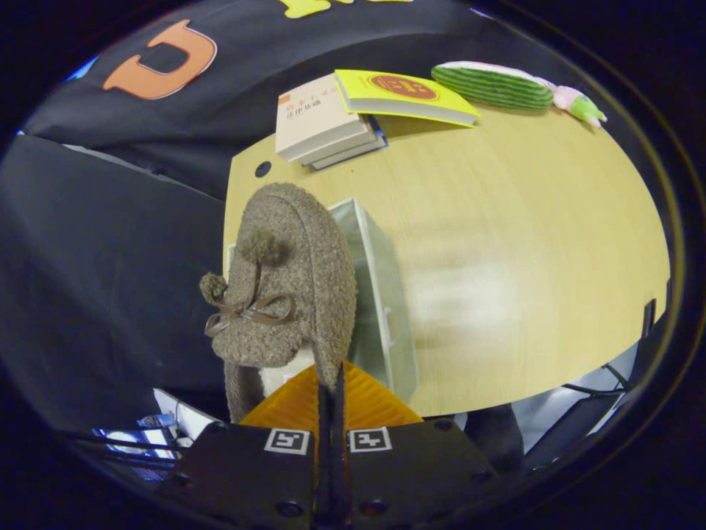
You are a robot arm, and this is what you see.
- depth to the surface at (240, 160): 623 mm
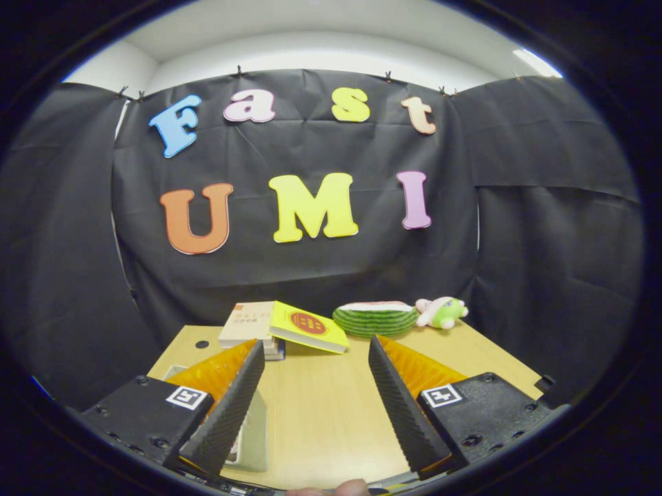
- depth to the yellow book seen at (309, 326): 662 mm
